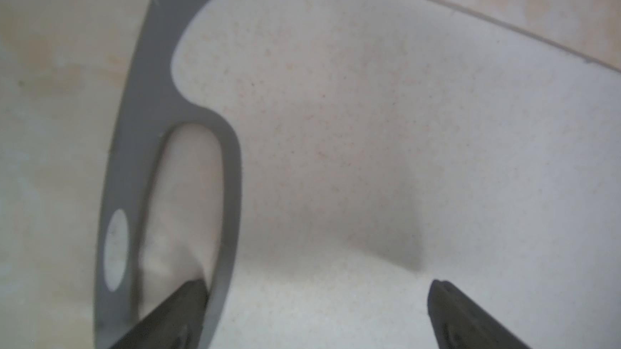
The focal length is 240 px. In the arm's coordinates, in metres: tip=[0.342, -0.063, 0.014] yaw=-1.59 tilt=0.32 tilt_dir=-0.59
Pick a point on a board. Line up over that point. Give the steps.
Board: pixel (367, 147)
Spot straight below the gripper: (309, 284)
Gap right in the picture ≈ 0.023 m
Gap up in the picture ≈ 0.050 m
Picture right, in the arm's axes = (cos(yaw), sin(yaw)) = (cos(-1.59), sin(-1.59)) = (-0.019, -1.000)
Picture up, in the arm's axes = (-sin(yaw), cos(yaw)) = (1.000, -0.019)
Move = gap right × picture right + gap up × picture up = 0.023 × (-0.019, -1.000) + 0.050 × (1.000, -0.019) = (0.050, -0.024) m
Target = tip + move = (0.342, -0.063) + (0.050, -0.024) = (0.392, -0.087) m
Length of the move = √(0.050² + (-0.024)²) = 0.055 m
Lined up before moving (within 0.02 m)? 0.055 ≥ 0.02, so no
